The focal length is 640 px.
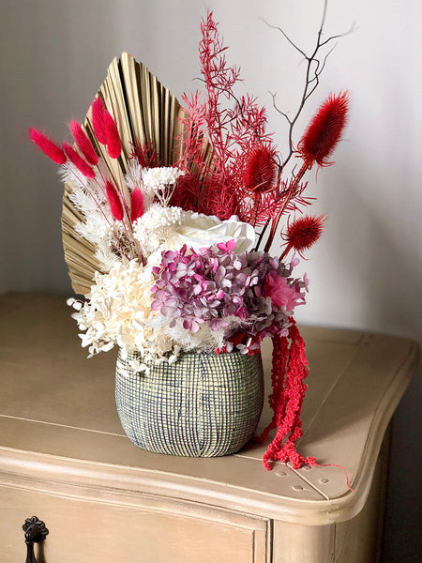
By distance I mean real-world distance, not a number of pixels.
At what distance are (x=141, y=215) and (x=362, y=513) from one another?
655 millimetres

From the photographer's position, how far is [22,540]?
896 millimetres

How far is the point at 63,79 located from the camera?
4.77ft

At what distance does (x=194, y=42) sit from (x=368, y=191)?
1.58 ft

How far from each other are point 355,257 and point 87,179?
0.72 metres

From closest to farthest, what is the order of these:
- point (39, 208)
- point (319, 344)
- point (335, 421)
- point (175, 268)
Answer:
point (175, 268) → point (335, 421) → point (319, 344) → point (39, 208)

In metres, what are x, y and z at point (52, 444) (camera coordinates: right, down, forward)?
(-0.22, 0.22, 0.86)

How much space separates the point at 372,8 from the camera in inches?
48.1

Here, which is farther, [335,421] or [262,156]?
[335,421]

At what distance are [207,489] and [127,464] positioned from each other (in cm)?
11

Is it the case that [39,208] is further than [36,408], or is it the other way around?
[39,208]

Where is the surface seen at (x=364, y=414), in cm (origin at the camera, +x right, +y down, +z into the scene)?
(23, 20, 96)

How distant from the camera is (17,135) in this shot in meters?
1.53

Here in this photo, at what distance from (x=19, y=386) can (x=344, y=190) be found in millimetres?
743

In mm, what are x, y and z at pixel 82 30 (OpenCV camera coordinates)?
(-286, -557, 1416)

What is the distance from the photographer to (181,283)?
2.35 ft

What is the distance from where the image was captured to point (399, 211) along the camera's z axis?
130 centimetres

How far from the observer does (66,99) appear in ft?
4.81

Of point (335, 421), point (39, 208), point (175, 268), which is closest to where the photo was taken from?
point (175, 268)

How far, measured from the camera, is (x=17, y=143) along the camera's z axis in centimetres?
154

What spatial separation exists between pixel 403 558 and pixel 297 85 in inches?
41.7

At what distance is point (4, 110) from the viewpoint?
152 centimetres

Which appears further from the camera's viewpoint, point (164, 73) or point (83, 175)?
point (164, 73)
